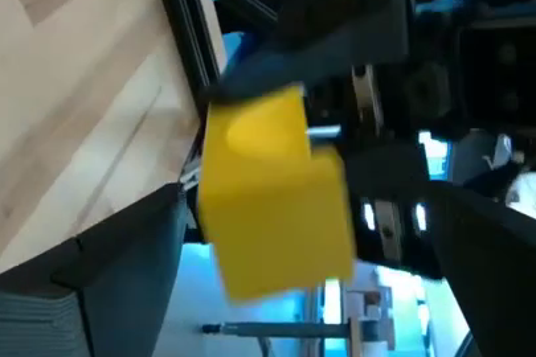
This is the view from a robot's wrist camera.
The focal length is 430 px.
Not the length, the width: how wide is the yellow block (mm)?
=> About 30mm
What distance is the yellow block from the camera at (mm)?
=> About 85mm
